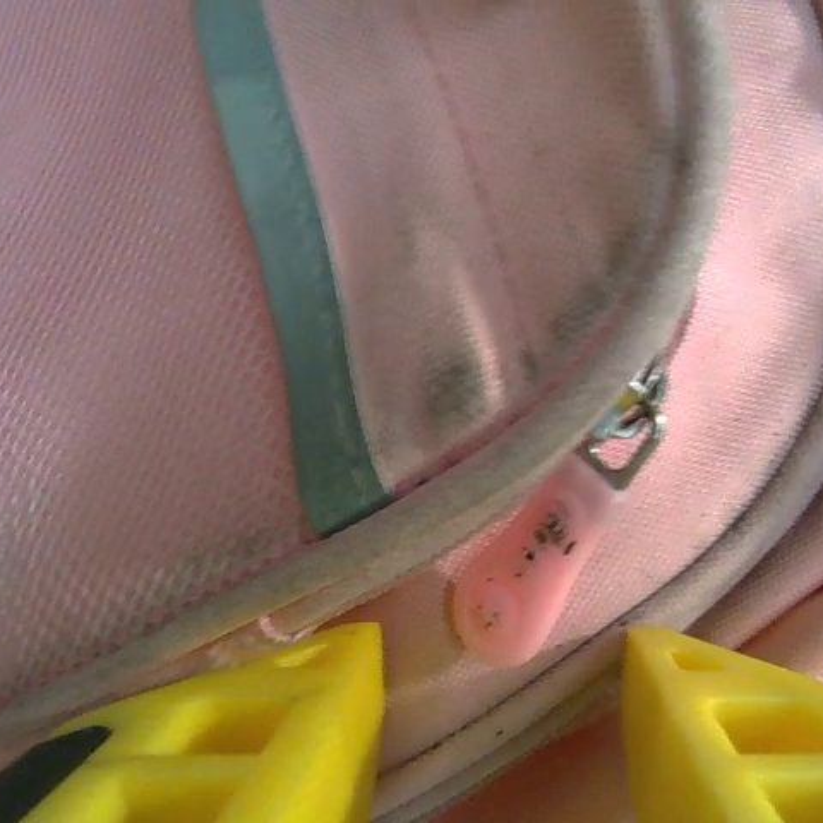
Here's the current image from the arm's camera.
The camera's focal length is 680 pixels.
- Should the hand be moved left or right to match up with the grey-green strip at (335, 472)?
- Left
